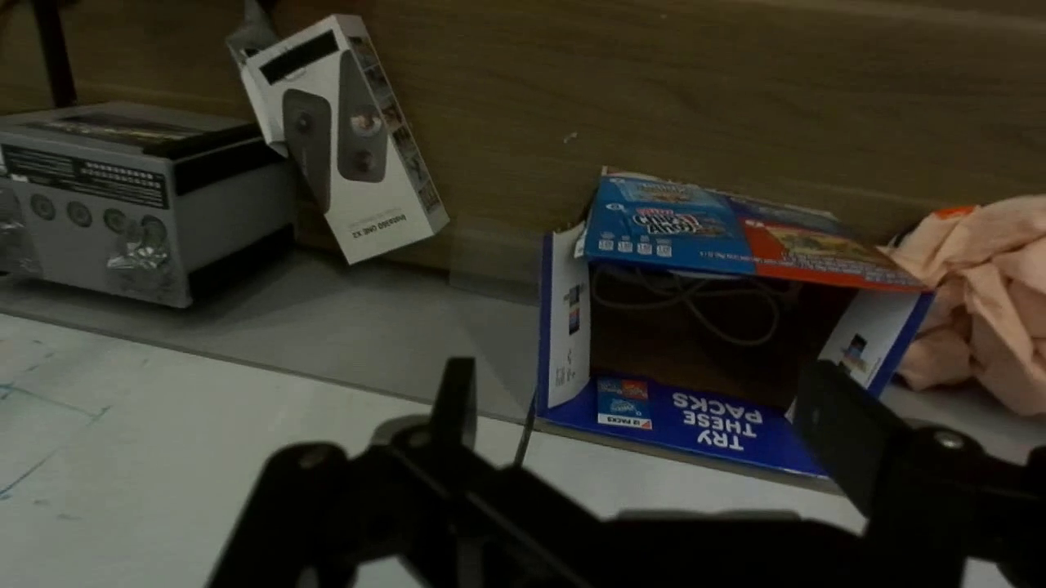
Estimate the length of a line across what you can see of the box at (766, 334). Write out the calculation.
True size: about 26.6 cm
Edge pixels: (541, 288), (897, 362)
Apparent size = sqrt((897 - 541)^2 + (362 - 288)^2) = 364 px
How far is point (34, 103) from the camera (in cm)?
73.1
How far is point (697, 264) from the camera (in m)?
0.403
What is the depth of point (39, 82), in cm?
71.8
